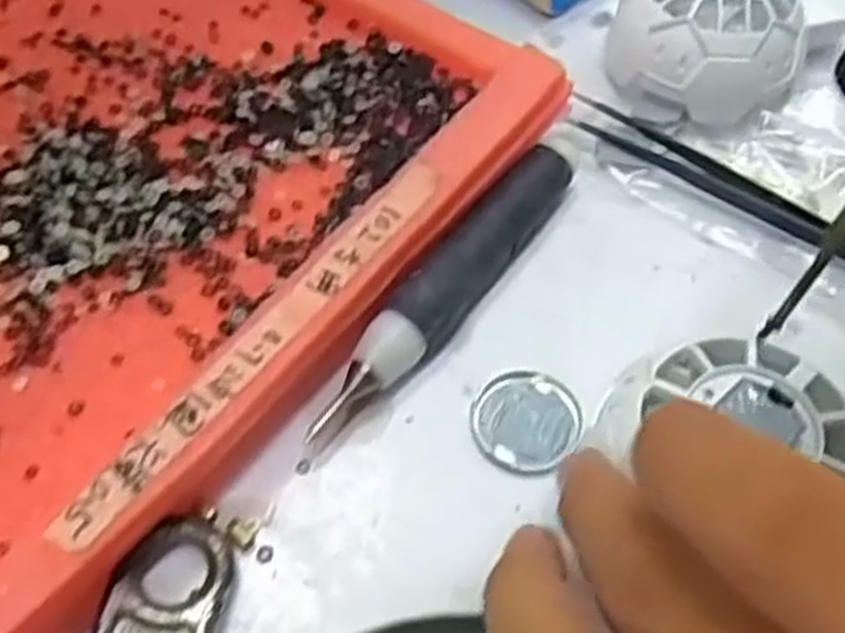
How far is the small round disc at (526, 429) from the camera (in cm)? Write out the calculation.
Edges: (469, 422), (583, 422)
Actual size across the view ≈ 2.9 cm
Apparent size = 583 - 469 = 114 px
Focal length ≈ 950 px
Depth = focal length · actual size / apparent size = 950 · 2.9 / 114 = 24.2 cm
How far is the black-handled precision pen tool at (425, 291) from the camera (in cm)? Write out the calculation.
Edges: (570, 160), (300, 462)
Actual size across the view ≈ 11.1 cm
Apparent size = √((570 - 300)² + (462 - 160)²) = 405 px
Depth = focal length · actual size / apparent size = 950 · 11.1 / 405 = 26.0 cm
